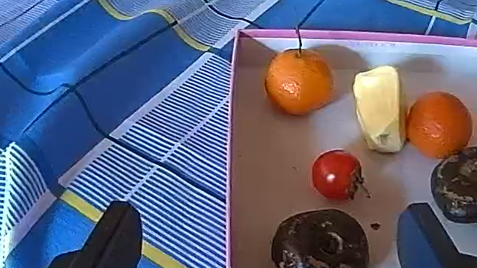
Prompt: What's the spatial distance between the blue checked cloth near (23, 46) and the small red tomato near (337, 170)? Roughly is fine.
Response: roughly 242 millimeters

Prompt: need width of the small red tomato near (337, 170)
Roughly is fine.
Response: roughly 25 millimeters

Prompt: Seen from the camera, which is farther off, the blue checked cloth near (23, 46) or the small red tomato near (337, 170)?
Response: the blue checked cloth

